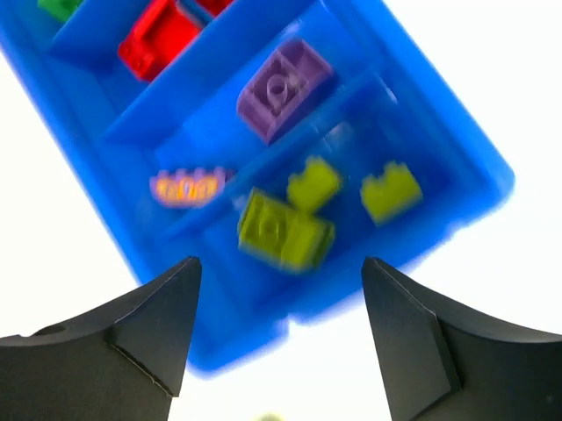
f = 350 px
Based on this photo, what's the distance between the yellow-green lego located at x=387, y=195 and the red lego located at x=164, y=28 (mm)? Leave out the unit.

174

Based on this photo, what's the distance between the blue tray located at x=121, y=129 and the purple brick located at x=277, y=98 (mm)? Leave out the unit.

114

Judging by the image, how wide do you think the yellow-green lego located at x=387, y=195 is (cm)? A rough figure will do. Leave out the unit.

3

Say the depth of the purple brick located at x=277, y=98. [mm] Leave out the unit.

212

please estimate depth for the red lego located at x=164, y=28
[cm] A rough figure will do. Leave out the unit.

22

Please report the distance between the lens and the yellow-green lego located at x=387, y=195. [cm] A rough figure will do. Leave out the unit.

21

